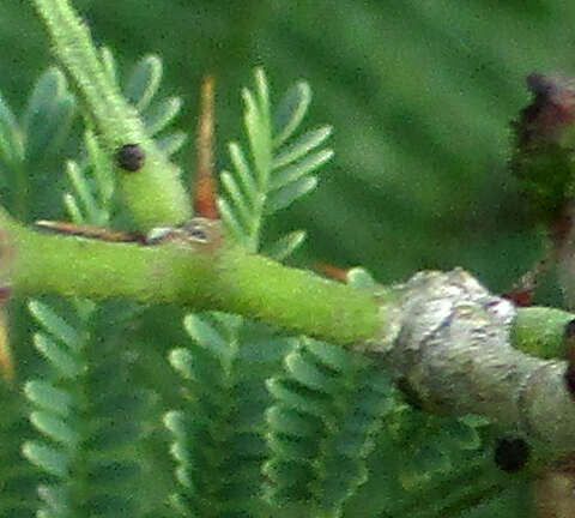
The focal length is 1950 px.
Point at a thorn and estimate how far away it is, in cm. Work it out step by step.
Pixel: (205, 156)
Endpoints: (205, 217), (206, 76)
Span in pixels = √((206 - 205)² + (217 - 76)²) = 141 px
True span ≈ 1.1 cm
Depth = focal length · true span / span in pixels = 1950 · 1.1 / 141 = 15.2 cm
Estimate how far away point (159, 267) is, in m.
0.137
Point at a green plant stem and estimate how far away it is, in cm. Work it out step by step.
Pixel: (191, 282)
Endpoints: (18, 253), (377, 314)
Span in pixels = √((377 - 18)² + (314 - 253)²) = 364 px
True span ≈ 2.6 cm
Depth = focal length · true span / span in pixels = 1950 · 2.6 / 364 = 13.9 cm
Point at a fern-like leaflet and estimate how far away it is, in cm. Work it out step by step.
Pixel: (272, 166)
Endpoints: (253, 250), (296, 84)
Span in pixels = √((296 - 253)² + (250 - 84)²) = 171 px
True span ≈ 1.5 cm
Depth = focal length · true span / span in pixels = 1950 · 1.5 / 171 = 17.1 cm
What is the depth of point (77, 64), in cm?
15.0
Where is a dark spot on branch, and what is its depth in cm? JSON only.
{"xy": [512, 453], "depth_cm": 16.7}
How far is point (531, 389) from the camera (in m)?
0.142
